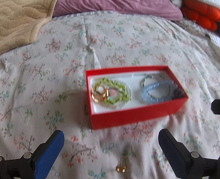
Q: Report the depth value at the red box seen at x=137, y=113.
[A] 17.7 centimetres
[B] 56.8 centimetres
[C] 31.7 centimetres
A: A
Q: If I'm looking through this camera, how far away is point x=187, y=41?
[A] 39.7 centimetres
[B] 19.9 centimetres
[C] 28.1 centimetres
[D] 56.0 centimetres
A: A
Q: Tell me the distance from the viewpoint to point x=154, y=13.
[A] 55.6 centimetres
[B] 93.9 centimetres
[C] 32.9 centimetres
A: A
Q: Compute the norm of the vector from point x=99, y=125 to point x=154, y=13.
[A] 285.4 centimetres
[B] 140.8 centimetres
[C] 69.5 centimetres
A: C
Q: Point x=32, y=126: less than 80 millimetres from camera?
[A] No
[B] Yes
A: A
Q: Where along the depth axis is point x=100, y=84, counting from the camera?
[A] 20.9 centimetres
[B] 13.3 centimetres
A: A
